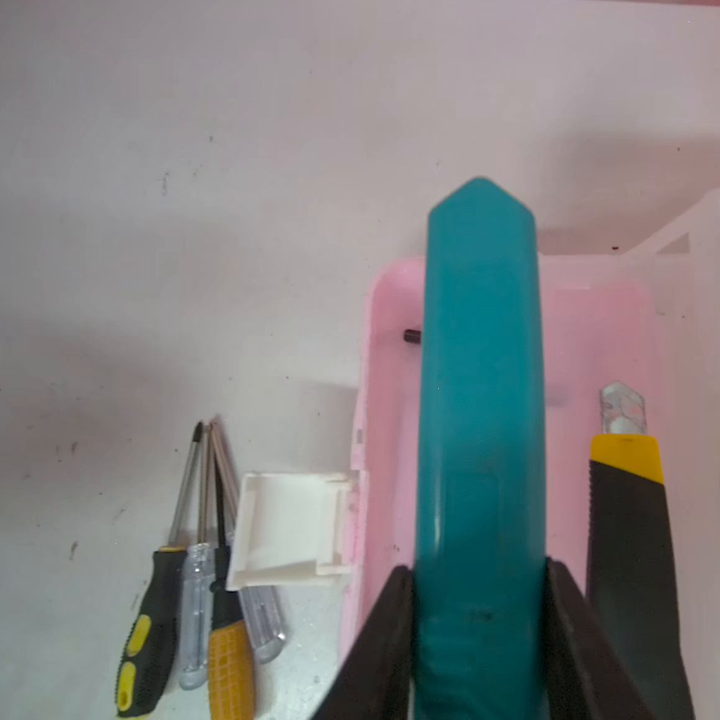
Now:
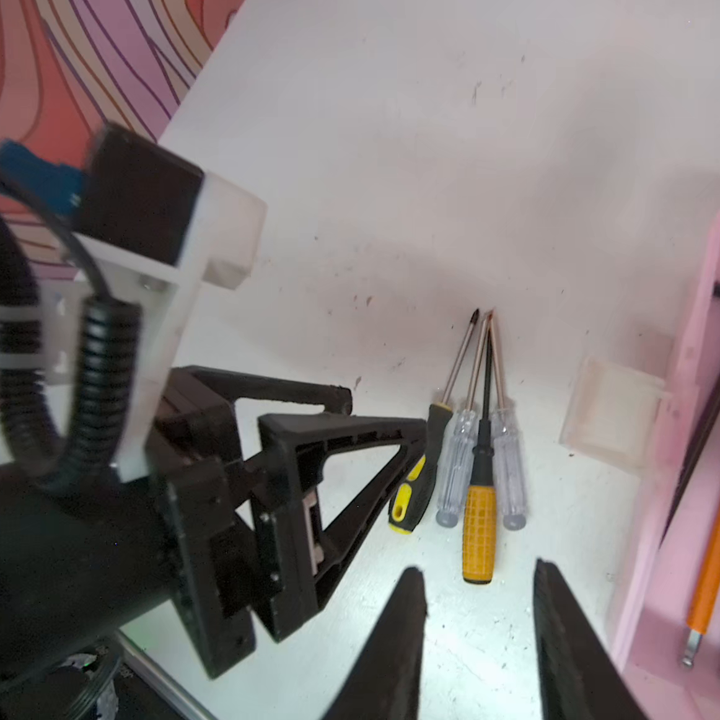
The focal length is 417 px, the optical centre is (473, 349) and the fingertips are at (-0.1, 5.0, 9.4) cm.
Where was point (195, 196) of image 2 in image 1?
out of view
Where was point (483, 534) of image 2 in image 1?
[228, 684]
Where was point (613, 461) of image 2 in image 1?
[302, 576]
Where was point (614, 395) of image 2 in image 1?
[296, 503]
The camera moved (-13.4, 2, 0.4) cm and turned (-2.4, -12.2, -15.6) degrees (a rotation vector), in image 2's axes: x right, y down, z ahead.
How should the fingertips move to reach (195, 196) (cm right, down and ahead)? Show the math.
In image 1: out of view, so can't triangulate
Estimated depth ≈ 12.5 cm
Right of the camera ≈ -8.3 cm
Down from the camera ≈ -4.3 cm
Offset = (right, down, depth) - fingertips = (-8.3, -4.3, 12.5) - (-0.1, 5.0, 9.4) = (-8.2, -9.3, 3.1) cm
Between the fingers? no
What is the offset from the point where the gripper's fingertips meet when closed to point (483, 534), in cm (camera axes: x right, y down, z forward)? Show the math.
In image 1: (228, 684)
Lens distortion: small
Corrected for the turn = (228, 684) rotated by (2.4, 12.2, 15.6) degrees = (274, 567)
Parallax in x = 274 - 483 = -209 px
Pixels from centre = 274 - 473 = -199 px
Depth = (focal length × move right - pixels from centre × move ahead) / parallax = (417 × (-13.4) - (-199) × 0.4) / (-209) = (-5587.8 - (-79.6)) / (-209) = -5508.2 / (-209) = 26.4 cm
Right of the camera ≈ 0.7 cm
Down from the camera ≈ 10.9 cm
Offset = (right, down, depth) - fingertips = (0.7, 10.9, 26.4) - (-0.1, 5.0, 9.4) = (0.8, 5.9, 17.0) cm
Between the fingers? no
